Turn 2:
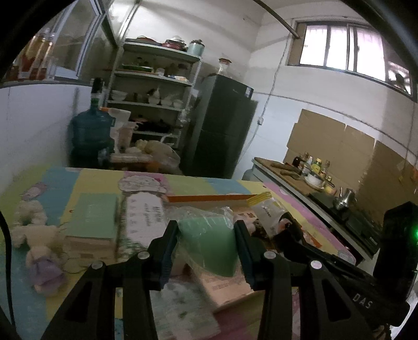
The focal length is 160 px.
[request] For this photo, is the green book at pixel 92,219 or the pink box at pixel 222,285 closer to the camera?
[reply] The green book.
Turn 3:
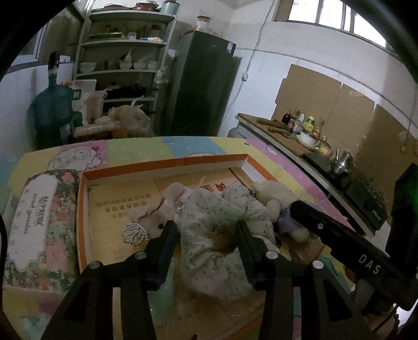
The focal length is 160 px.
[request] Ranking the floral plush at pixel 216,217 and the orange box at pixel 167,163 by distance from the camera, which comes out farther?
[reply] The orange box.
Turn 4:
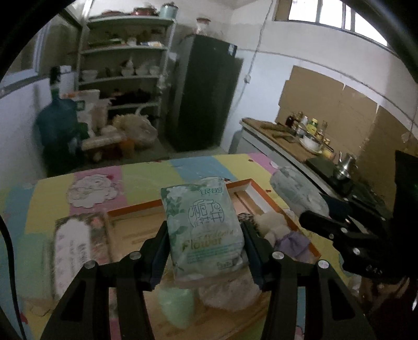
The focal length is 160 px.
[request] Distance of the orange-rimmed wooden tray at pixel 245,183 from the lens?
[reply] 35 centimeters.
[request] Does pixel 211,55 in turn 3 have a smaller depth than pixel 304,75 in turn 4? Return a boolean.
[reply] False
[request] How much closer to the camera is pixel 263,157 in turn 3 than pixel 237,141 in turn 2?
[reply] 172 centimeters.
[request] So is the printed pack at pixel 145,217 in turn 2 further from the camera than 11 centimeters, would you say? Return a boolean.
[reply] True
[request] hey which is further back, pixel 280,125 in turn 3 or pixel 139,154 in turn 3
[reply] Pixel 280,125 in turn 3.
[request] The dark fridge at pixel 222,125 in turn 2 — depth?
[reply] 190 centimeters.
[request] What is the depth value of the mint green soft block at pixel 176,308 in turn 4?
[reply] 13 centimeters.
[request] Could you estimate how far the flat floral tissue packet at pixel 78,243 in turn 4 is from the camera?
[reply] 13 centimeters.
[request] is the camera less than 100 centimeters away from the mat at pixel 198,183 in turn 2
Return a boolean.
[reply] True
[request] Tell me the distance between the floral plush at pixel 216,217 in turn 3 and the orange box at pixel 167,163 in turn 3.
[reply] 13 centimeters.
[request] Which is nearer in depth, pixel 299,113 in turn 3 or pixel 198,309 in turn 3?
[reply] Pixel 198,309 in turn 3.
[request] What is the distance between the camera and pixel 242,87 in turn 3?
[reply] 167 centimeters.
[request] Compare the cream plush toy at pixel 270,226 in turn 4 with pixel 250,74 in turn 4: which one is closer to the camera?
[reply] The cream plush toy at pixel 270,226 in turn 4.
